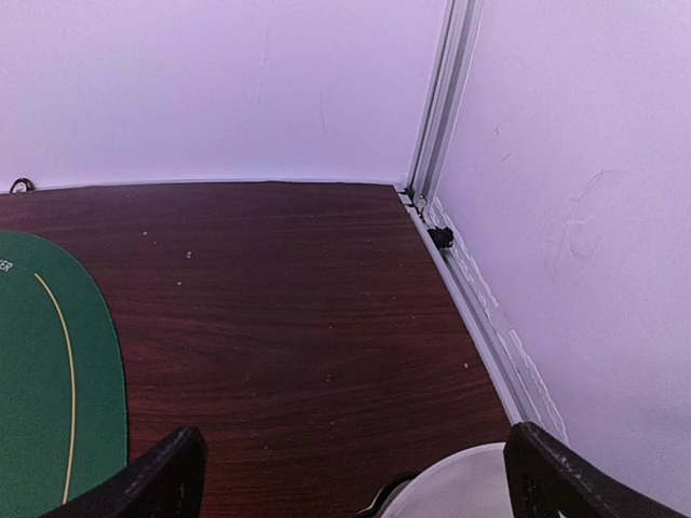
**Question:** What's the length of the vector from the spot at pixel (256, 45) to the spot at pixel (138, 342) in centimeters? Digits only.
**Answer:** 30.9

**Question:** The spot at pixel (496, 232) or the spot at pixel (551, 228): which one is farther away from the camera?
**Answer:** spot at pixel (496, 232)

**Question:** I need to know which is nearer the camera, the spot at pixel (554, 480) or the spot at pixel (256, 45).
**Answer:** spot at pixel (554, 480)

